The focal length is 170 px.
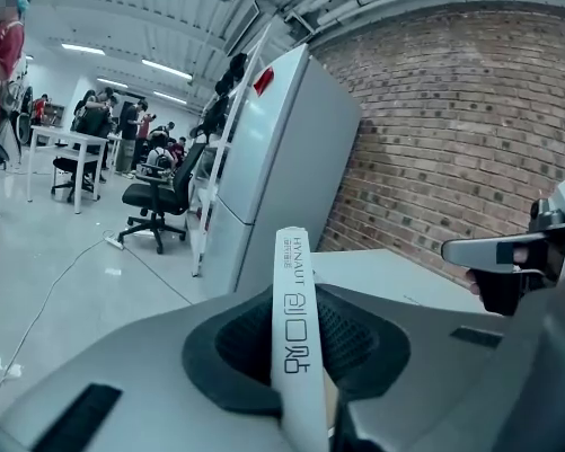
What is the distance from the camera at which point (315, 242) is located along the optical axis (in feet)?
3.432

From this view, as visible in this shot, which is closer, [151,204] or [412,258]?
[412,258]

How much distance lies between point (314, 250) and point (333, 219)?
239 mm

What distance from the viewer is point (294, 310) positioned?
0.090m

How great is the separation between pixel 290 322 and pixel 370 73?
1485 mm

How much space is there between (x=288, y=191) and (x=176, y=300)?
0.974 m

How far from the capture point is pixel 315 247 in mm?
1062

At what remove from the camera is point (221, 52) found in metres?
1.980

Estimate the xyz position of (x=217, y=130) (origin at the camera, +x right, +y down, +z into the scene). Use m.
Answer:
(-0.546, -0.777, 1.213)

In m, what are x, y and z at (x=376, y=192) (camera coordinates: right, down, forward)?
(0.518, -0.179, 0.851)

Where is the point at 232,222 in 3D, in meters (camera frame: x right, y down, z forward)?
(-0.234, -0.014, 0.787)

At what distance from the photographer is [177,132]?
10.602ft

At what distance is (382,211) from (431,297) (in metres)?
0.523

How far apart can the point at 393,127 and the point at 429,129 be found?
206 mm

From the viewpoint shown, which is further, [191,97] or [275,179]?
[191,97]

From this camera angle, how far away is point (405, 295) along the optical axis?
1.239 feet

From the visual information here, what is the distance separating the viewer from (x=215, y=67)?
243.3 cm

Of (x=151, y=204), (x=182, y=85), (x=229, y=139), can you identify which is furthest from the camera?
(x=182, y=85)

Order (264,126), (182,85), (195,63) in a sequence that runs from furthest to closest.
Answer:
(182,85), (195,63), (264,126)

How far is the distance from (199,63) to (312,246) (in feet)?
13.262

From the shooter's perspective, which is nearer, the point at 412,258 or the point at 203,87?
the point at 412,258

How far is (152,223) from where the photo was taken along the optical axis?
1354mm

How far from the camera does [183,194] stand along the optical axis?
1357mm
